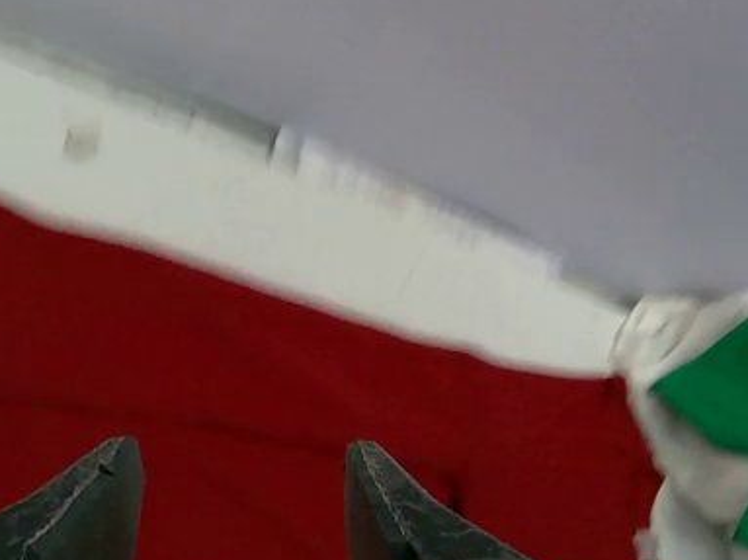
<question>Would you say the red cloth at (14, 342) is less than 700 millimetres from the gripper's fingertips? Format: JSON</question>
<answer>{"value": true}</answer>
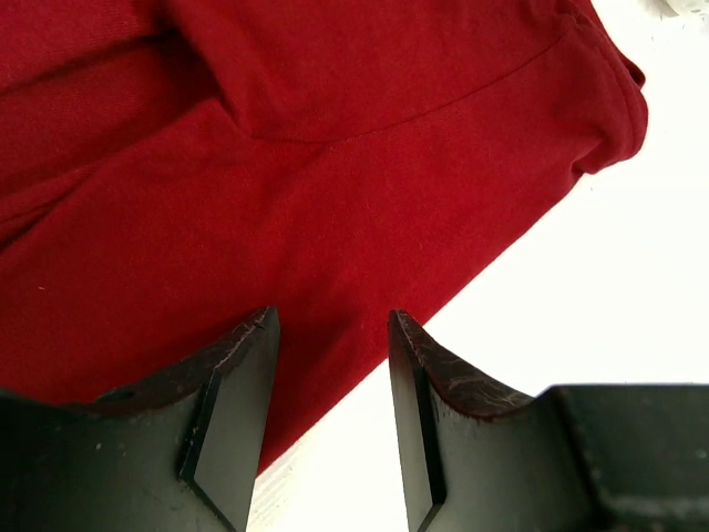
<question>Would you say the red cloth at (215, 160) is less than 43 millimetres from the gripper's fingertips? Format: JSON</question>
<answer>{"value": false}</answer>
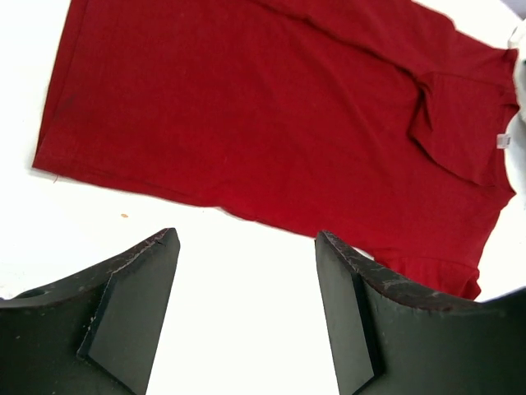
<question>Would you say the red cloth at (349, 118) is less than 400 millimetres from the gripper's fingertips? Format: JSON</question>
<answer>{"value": true}</answer>
